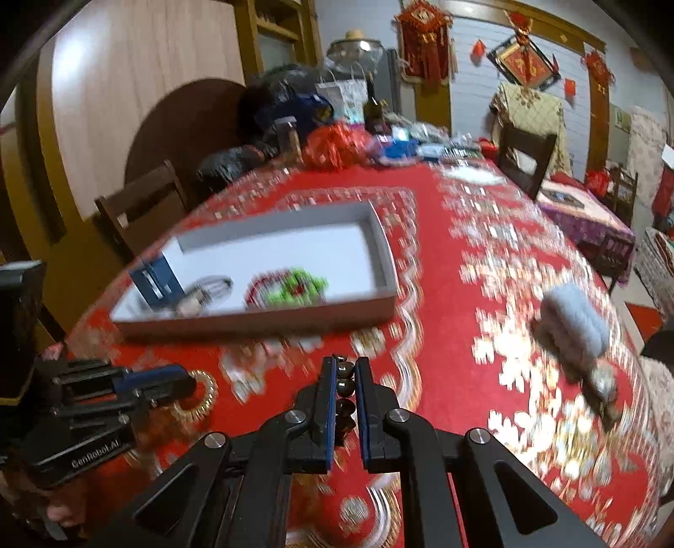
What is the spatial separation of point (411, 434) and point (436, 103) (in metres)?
2.902

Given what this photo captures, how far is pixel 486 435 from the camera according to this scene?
6.0cm

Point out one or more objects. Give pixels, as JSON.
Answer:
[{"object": "wristwatch", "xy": [603, 388]}, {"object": "dark bead bracelet", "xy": [343, 384]}, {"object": "fluffy pale scrunchie", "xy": [573, 321]}]

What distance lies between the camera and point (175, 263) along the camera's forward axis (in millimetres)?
376

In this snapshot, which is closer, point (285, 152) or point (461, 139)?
point (285, 152)

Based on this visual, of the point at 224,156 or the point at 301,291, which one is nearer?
the point at 301,291

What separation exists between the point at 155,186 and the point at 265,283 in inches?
35.52

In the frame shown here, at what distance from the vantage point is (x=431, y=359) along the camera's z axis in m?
0.191

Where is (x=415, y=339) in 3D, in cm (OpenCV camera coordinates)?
(6.4, 3.3, 20.9)

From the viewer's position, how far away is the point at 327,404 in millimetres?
82

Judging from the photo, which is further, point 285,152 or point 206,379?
point 285,152

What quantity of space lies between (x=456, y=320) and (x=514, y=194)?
0.463 metres

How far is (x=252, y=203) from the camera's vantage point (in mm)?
544

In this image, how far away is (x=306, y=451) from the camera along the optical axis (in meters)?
0.064

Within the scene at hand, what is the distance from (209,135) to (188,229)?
0.967m

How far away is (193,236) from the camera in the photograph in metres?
0.389

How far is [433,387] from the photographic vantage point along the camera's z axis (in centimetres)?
17.3

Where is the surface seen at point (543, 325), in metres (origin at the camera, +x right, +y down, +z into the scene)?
(0.196, 0.025, 0.192)
